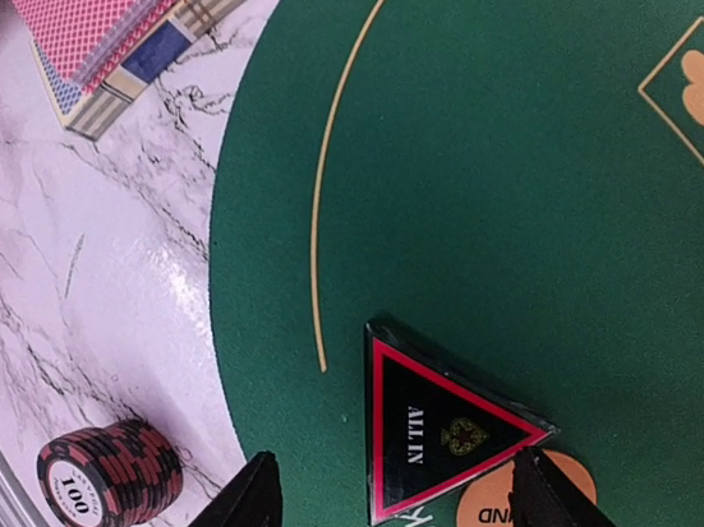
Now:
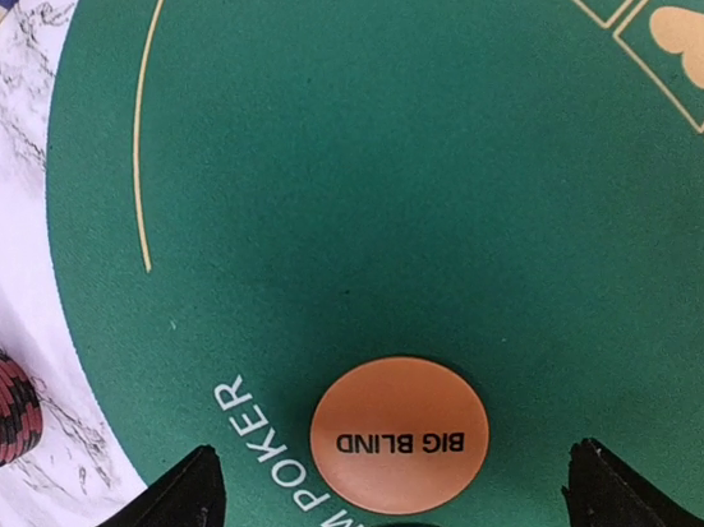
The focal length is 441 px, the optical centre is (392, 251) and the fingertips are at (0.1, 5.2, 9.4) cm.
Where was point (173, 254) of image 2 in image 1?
[350, 359]
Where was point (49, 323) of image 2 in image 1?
[204, 403]
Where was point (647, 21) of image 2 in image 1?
out of view
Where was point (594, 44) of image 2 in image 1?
out of view
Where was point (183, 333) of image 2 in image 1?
[353, 426]
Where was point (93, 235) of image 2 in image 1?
[265, 333]
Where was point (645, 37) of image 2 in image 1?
out of view
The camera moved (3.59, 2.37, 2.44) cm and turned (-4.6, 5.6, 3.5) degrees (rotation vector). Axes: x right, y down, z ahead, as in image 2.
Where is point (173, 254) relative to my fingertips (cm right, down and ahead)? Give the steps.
In image 1: (350, 359)
Lens distortion: too large to triangulate
Depth ~ 11.2 cm
Right of the camera ~ -6.1 cm
Down from the camera ~ 0.1 cm
Offset = (right, down, depth) - fingertips = (-6.1, 0.1, 11.2) - (0.1, 5.2, 9.4) = (-6.2, -5.1, 1.8) cm
Between the fingers? no
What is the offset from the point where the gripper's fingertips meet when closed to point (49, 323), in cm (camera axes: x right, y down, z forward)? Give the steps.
In image 1: (204, 403)
Lens distortion: too large to triangulate
Depth ~ 11.4 cm
Right of the camera ~ -11.4 cm
Down from the camera ~ 2.4 cm
Offset = (right, down, depth) - fingertips = (-11.4, 2.4, 11.4) - (0.1, 5.2, 9.4) = (-11.5, -2.8, 2.0) cm
Between the fingers? no
